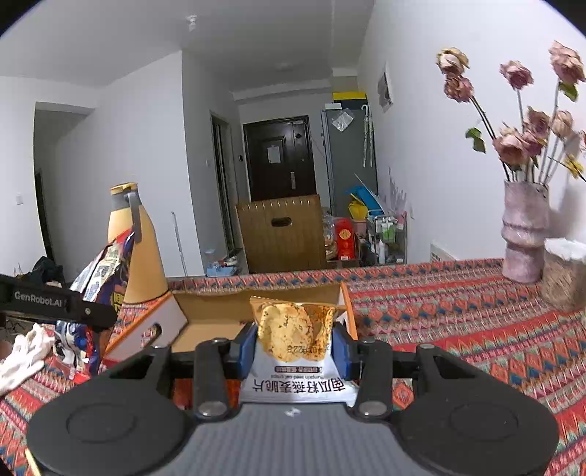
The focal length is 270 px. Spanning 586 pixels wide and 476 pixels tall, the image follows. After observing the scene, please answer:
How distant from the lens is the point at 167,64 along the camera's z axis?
7.278 ft

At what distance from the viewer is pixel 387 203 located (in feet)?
8.170

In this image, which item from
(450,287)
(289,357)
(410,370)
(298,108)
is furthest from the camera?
(298,108)

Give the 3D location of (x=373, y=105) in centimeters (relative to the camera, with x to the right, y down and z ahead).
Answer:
(84.4, -168.4, 244.9)

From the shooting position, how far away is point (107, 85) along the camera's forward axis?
7.461 feet

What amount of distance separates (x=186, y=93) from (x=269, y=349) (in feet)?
10.654

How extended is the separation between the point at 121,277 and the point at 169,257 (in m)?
3.008

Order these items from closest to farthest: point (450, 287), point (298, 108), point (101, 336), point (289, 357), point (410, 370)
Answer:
1. point (410, 370)
2. point (289, 357)
3. point (101, 336)
4. point (450, 287)
5. point (298, 108)

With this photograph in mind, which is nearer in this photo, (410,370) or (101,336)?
(410,370)

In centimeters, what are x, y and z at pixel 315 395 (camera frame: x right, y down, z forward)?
(0.9, 5.2, 10.0)

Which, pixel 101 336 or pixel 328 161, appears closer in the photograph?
pixel 101 336

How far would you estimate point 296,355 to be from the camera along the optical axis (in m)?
0.120

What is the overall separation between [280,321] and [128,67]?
367.7 cm

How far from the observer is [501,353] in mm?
296

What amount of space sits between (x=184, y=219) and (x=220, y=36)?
214.3 cm

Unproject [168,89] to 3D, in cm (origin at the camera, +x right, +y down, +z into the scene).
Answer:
(-138.3, -192.6, 231.7)

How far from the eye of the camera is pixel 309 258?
1.266m

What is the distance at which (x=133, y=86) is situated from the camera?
7.526 feet

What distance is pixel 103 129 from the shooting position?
2460 mm

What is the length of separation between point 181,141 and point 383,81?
81.86 inches

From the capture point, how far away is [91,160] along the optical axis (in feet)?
8.473

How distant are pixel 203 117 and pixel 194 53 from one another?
34.81 inches

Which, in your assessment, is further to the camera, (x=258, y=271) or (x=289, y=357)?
(x=258, y=271)
